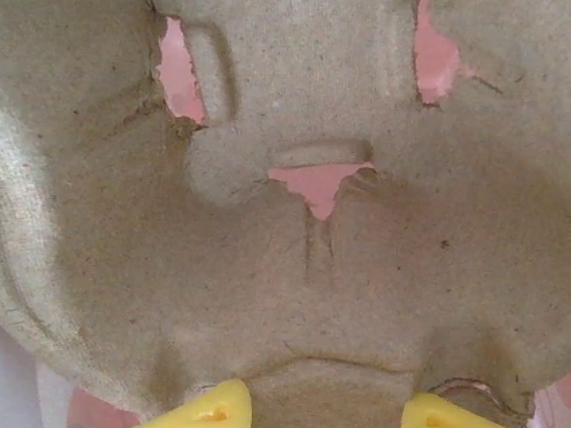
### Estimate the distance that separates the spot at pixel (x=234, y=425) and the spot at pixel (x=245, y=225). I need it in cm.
Around 4.2 centimeters

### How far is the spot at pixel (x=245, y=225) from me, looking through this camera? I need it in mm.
Around 108 millimeters

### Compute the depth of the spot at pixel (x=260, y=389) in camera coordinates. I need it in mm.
Around 88 millimeters

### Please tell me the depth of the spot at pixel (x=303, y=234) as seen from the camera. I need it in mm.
Around 104 millimeters

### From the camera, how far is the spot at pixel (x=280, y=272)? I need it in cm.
Around 10.0 centimeters

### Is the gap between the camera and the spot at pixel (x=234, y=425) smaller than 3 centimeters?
No

